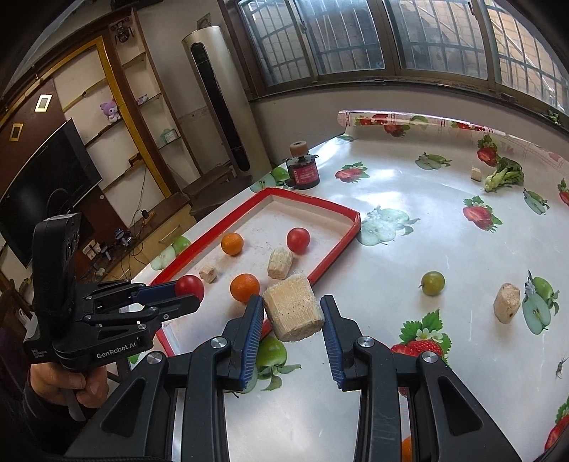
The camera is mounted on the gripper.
Starting at the camera, which would the arm touch after the longer straight move, the small chunk at 281,257 or the beige cut chunk at 295,315?
Answer:
The small chunk
If a robot used the green grape at 431,281's position as its estimate of where the beige cut chunk at 295,315 is, which way would that estimate be off in the image, left or right?
Answer:
Right
To get the beige cut chunk at 295,315 sharp after focusing on the green grape at 431,281, would the focus have to move farther out?
Answer:
No
If the robot clears objects from right to left in the image, which does it pick first, the small chunk at 281,257 or the green grape at 431,281?
Answer:
The green grape
